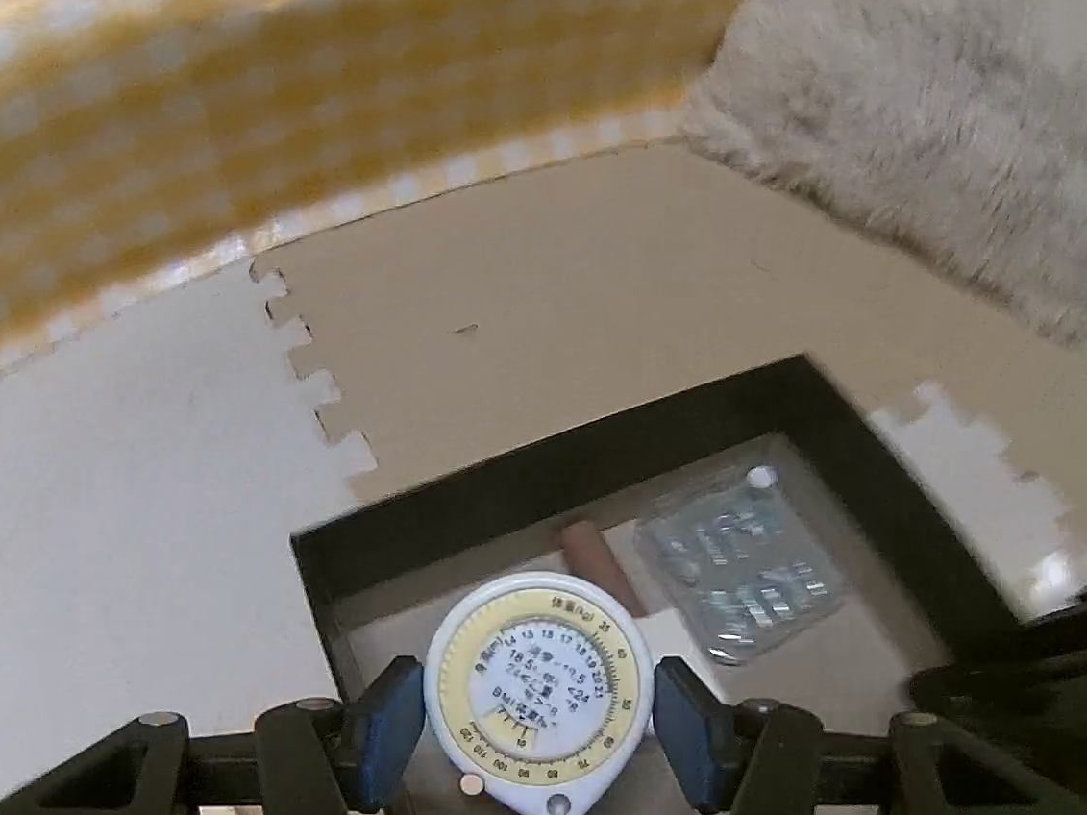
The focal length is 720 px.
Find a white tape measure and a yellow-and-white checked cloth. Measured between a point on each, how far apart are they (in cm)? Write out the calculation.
White tape measure: pixel (538, 670), depth ≈ 14.7 cm
Yellow-and-white checked cloth: pixel (181, 88), depth ≈ 27.8 cm
Gap across the image ≈ 29.7 cm
Depth gap = 27.8 - 14.7 = 13.1 cm
Distance = sqrt(gap across the image^2 + depth gap^2) = sqrt(29.7^2 + 13.1^2) = 32.5 cm
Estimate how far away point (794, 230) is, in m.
0.418
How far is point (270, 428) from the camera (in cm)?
32.0
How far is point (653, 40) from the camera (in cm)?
40.7
